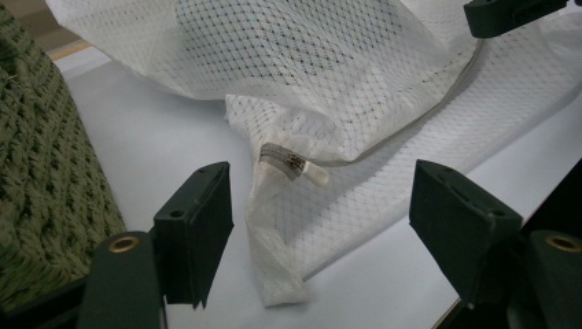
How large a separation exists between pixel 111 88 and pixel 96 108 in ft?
0.117

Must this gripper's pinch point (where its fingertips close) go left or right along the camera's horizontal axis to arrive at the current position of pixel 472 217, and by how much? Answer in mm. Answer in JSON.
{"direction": "right", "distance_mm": 35}

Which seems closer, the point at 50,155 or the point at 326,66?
the point at 50,155

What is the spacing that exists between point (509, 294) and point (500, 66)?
25.3 centimetres

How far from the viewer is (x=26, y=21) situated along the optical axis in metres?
1.123

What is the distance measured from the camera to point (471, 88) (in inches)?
9.62

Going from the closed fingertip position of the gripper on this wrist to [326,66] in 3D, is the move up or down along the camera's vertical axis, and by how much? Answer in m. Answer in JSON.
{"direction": "up", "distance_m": 0.075}

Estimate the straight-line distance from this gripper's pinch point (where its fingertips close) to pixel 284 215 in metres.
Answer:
0.082

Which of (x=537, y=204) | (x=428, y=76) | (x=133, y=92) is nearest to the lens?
(x=537, y=204)

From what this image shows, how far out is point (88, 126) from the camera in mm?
281

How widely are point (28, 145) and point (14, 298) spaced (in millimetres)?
80

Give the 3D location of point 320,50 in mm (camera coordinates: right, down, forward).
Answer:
(20, -78, 202)

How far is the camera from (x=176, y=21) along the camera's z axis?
224mm

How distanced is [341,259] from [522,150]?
147 millimetres

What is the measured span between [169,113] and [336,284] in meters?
0.216

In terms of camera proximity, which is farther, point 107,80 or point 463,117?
point 107,80

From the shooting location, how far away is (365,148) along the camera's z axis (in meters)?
0.193

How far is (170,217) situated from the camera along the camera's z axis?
0.068 meters

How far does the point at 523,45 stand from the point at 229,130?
26.0 centimetres

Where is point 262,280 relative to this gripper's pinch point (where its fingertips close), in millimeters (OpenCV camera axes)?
(-25, 55, 46)

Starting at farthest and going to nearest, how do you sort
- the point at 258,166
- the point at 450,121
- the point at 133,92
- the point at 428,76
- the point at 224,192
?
the point at 133,92
the point at 428,76
the point at 450,121
the point at 258,166
the point at 224,192

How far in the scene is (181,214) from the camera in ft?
0.230

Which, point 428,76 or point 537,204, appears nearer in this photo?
point 537,204

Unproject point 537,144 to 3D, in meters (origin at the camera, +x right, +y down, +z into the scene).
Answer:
(0.168, -0.014, 0.201)

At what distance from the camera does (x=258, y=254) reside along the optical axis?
0.506 feet

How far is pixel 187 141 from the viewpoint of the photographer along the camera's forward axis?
0.819ft

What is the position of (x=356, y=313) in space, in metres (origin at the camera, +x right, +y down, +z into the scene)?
(0.032, 0.074, 0.148)
